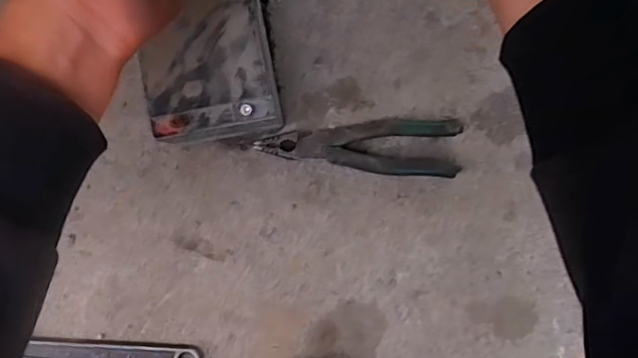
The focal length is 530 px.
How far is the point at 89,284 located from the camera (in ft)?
1.616

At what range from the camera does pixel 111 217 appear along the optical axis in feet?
1.638

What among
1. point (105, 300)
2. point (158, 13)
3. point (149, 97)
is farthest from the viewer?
point (105, 300)

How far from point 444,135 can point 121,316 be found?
0.346m

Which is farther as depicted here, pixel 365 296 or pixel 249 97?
pixel 365 296

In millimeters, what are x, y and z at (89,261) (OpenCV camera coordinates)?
(-214, 77, 494)

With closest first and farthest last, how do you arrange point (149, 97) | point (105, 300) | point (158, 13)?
point (158, 13), point (149, 97), point (105, 300)

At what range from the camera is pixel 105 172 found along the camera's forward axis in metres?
0.498

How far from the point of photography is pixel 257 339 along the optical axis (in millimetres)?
503

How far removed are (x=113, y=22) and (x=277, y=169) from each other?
0.867ft

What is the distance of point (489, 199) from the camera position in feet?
1.653

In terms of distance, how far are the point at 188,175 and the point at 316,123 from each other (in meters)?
0.132

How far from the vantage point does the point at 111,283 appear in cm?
49.6

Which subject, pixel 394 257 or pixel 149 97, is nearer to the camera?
pixel 149 97

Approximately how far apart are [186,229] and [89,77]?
26.8cm

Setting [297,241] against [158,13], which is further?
[297,241]

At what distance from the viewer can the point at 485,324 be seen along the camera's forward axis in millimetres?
509

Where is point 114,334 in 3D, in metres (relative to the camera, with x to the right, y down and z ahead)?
(-0.191, 0.145, 0.495)

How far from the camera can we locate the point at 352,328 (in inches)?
19.78

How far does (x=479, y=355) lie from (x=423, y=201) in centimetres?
15.7

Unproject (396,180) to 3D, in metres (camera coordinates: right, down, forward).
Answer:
(0.073, 0.001, 0.501)

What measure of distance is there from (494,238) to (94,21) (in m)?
0.400

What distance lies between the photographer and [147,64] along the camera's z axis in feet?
1.320
